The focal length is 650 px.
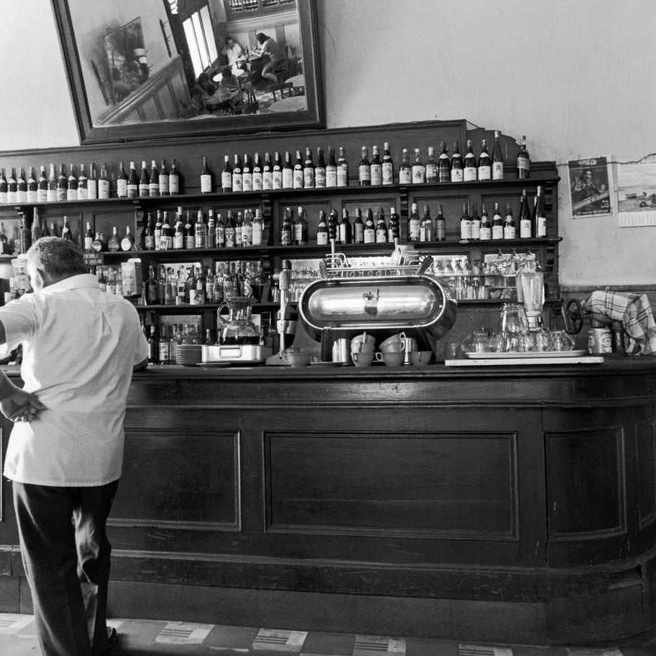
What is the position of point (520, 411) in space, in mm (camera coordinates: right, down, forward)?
(719, 312, 2415)

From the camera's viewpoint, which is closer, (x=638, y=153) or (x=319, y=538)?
(x=319, y=538)

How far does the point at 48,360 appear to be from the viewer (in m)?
2.07

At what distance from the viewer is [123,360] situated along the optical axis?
2.21m

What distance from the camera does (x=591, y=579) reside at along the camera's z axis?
240 cm

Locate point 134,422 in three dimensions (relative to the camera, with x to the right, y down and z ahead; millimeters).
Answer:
(-809, 396, 2702)

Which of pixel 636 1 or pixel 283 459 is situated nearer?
pixel 283 459

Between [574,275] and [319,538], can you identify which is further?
[574,275]

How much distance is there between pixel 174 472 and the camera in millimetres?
2668

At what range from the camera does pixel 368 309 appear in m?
2.87

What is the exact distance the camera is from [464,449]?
8.07ft

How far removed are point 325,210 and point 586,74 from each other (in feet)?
7.46

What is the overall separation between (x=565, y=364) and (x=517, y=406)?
0.24m

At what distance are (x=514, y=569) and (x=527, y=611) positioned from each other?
0.17m

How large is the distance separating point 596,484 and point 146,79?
4707mm

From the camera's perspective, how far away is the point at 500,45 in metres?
5.14

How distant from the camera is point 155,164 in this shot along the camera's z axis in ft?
18.1

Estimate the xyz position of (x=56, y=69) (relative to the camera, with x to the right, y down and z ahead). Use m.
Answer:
(-2.46, -2.34, 5.88)

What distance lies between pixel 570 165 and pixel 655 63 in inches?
38.7

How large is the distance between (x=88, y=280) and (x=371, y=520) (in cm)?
138

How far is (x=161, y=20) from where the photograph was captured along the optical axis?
529cm
